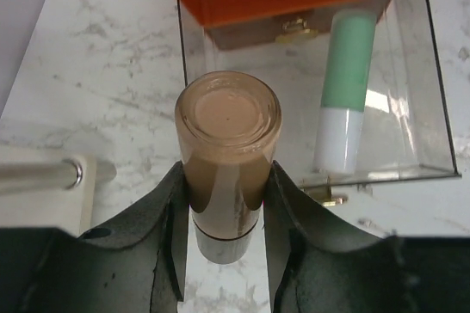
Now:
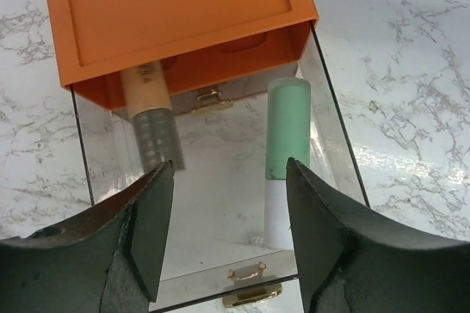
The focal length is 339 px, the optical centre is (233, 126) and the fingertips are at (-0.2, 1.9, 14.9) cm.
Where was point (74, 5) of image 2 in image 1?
out of view
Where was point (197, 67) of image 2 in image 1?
out of view
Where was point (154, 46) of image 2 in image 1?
out of view
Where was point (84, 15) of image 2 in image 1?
out of view
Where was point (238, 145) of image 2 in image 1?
[315, 80]
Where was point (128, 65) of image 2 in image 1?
out of view
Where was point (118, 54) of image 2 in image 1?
out of view
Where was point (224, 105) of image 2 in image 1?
[307, 34]
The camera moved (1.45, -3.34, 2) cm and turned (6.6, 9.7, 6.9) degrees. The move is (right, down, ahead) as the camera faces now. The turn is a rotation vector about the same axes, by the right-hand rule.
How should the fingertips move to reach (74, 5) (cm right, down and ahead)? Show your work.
Same point in image 1: out of view, so can't triangulate
Estimated depth ≈ 21.5 cm
Right of the camera ≈ -10.2 cm
Down from the camera ≈ -7.8 cm
Offset = (right, down, depth) − fingertips = (-10.2, -7.8, 21.5) − (-0.2, 1.9, 14.9) = (-10.0, -9.7, 6.6) cm
Is that point where the fingertips would close? no
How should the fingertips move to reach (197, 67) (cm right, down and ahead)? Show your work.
Same point in image 1: out of view, so can't triangulate
Estimated depth ≈ 27.0 cm
Right of the camera = (x − centre x) × depth / focal length = (197 − 233) × 27.0 / 339 = -2.9 cm
Down from the camera = (y − centre y) × depth / focal length = (67 − 126) × 27.0 / 339 = -4.7 cm
Offset = (right, down, depth) − fingertips = (-2.9, -4.7, 27.0) − (-0.2, 1.9, 14.9) = (-2.7, -6.6, 12.1) cm
Is that point where the fingertips would close? no
